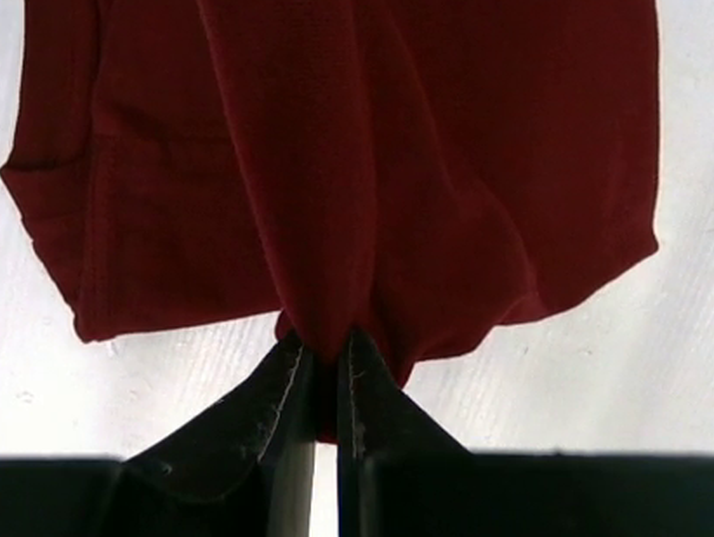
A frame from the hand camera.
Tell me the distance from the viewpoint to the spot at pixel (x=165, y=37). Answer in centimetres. About 23.0 cm.
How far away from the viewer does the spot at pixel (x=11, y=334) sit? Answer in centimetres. Somewhere near 26.8 cm.
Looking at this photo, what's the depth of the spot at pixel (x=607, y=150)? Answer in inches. The depth is 9.5 in.
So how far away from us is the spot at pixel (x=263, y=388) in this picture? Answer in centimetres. It's roughly 10.8 cm from the lens.
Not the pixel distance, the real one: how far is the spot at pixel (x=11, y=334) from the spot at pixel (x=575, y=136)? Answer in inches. Looks like 9.0 in.
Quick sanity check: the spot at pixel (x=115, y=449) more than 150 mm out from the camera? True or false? True
